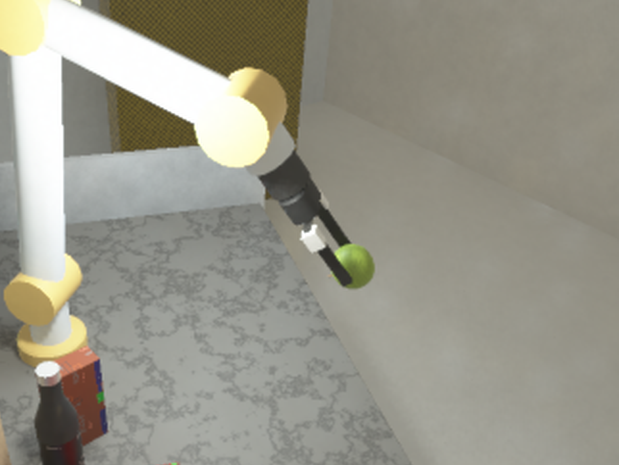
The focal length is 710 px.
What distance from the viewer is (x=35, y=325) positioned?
1181 mm

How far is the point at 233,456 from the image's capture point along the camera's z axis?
1.102 m

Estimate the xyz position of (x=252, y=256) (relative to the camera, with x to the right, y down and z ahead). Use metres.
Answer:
(-0.132, 0.055, 1.587)

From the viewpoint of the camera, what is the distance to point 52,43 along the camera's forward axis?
91.8cm

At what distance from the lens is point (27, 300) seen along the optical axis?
1.154m

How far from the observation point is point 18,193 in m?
1.068

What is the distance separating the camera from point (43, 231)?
43.27 inches

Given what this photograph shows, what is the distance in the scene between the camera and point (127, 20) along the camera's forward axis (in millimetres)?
2585

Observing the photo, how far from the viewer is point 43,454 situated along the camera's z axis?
3.148 ft

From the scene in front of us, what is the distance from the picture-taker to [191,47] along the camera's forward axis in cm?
272.0
